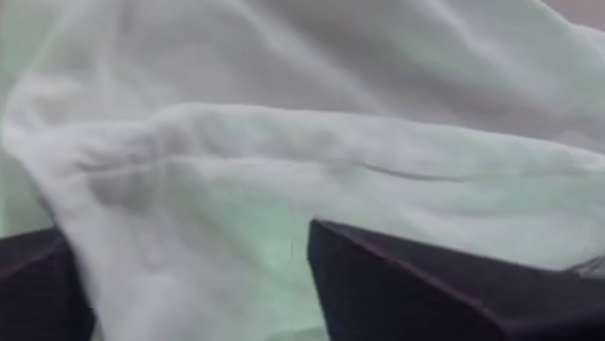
At what distance from the camera does the spot at pixel x=129, y=338 appear?
Answer:
12.2 centimetres
At what distance from the camera does the spot at pixel x=180, y=90 appear?
Answer:
15.1 centimetres
At what distance from the camera does the spot at pixel x=557, y=332 appear?
Answer:
4.8 centimetres
At what distance from the camera does the spot at pixel x=50, y=69 appear?
Answer:
12.9 centimetres
At what distance from the camera does the spot at pixel x=560, y=124 appear?
Answer:
24.9 centimetres
At what distance from the camera does the spot at pixel x=444, y=112 appear?
Answer:
20.9 centimetres
Estimate how far the spot at pixel x=180, y=90 lies from the spot at pixel x=557, y=332 in the physical scene.
Answer:
12.8 centimetres
Distance between the spot at pixel x=559, y=120 and the spot at pixel x=50, y=69 please
Answer:
23.9 centimetres
